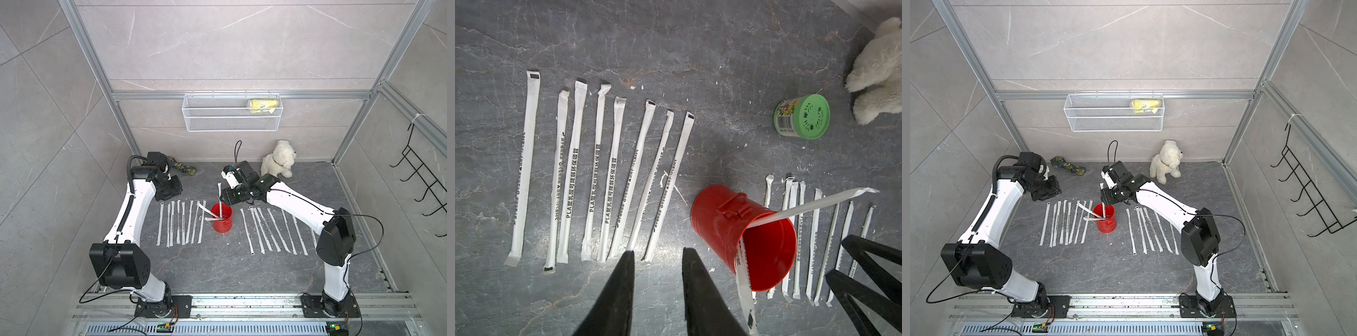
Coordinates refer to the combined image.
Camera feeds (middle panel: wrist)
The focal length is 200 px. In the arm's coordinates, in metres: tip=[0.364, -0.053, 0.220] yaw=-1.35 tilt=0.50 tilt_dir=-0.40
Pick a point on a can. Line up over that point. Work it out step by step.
Can: at (722, 221)
Going straight down, the gripper lands at: (616, 179)
Error right in the image ≈ 0.124 m
Error up in the image ≈ -0.044 m
Image right, in the arm's axes = (cos(yaw), sin(yaw)) = (cos(-1.35), sin(-1.35)) = (0.219, -0.976)
Image up, in the arm's axes = (-sin(yaw), cos(yaw)) = (0.976, 0.219)
Move = error right · image right + error up · image up = 0.124 · (0.219, -0.976) + (-0.044) · (0.976, 0.219) = (-0.016, -0.131) m
New position = tip + move = (0.364, -0.053) + (-0.016, -0.131) = (0.348, -0.184) m
Distance to move = √((-0.016)² + (-0.131)²) = 0.132 m
Lined up to begin with (within 0.02 m)? 0.132 ≥ 0.02, so no
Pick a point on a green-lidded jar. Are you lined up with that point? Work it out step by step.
Green-lidded jar: at (804, 116)
Going straight down, the gripper lands at: (616, 179)
Error right in the image ≈ 0.290 m
Error up in the image ≈ 0.086 m
Image right, in the arm's axes = (cos(yaw), sin(yaw)) = (cos(-1.35), sin(-1.35)) = (0.219, -0.976)
Image up, in the arm's axes = (-sin(yaw), cos(yaw)) = (0.976, 0.219)
Move = error right · image right + error up · image up = 0.290 · (0.219, -0.976) + 0.086 · (0.976, 0.219) = (0.147, -0.264) m
New position = tip + move = (0.364, -0.053) + (0.147, -0.264) = (0.511, -0.317) m
Distance to move = √(0.147² + (-0.264)²) = 0.302 m
Lined up (within 0.02 m)? 0.302 ≥ 0.02, so no
